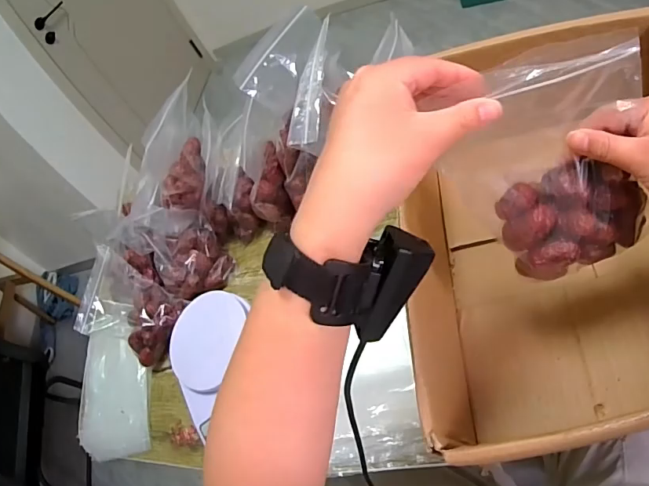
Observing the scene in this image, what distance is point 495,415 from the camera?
43.3 cm

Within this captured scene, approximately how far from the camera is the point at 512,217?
327mm

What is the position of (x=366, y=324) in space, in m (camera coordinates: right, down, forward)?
(0.025, 0.051, 0.301)

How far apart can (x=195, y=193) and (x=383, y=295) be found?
45.3 cm

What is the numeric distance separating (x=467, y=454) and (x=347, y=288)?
151mm

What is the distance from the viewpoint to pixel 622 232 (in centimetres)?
30.7

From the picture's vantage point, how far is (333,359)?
28.6 centimetres

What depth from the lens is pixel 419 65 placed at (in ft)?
0.820

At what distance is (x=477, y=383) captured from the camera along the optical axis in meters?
0.456

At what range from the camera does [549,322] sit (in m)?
0.440

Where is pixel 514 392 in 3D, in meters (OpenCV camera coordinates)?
(0.180, 0.151, 0.436)

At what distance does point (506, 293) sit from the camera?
0.475 meters

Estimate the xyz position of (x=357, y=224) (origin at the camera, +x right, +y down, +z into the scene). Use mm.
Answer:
(17, -9, 241)

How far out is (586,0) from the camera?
1.529 m
